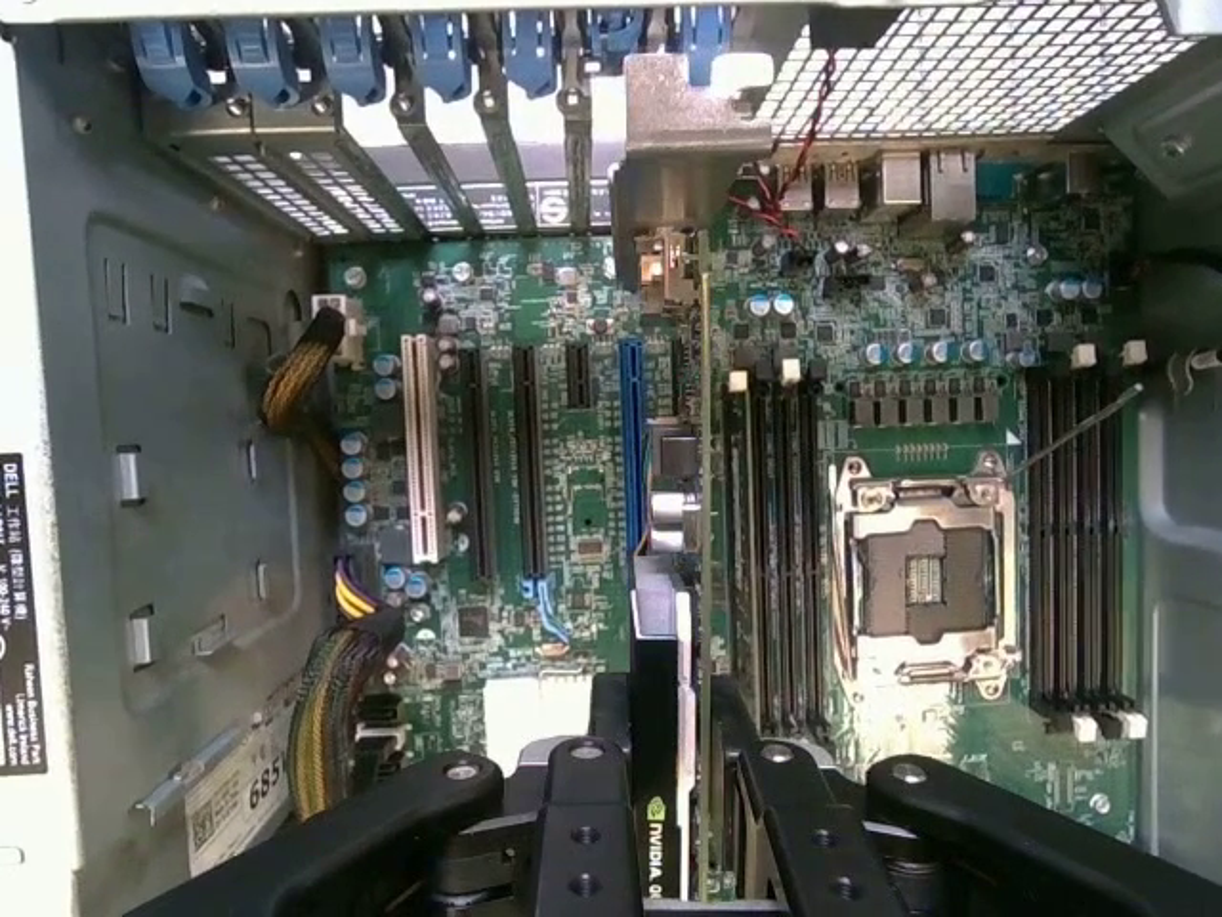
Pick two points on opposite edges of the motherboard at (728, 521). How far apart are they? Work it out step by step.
Actual size ≈ 31.7 cm
Endpoints: (343, 532), (1131, 510)
Size in pixels = √((1131 - 343)² + (532 - 510)²) = 788 px
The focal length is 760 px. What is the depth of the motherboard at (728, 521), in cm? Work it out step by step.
Depth = focal length × actual size / size in pixels = 760 × 31.7 / 788 = 30.6 cm
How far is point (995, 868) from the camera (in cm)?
9.5
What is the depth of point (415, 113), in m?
0.182
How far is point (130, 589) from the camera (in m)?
0.173
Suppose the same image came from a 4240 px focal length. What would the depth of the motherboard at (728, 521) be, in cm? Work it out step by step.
Depth = focal length × actual size / size in pixels = 4240 × 31.7 / 788 = 170.6 cm
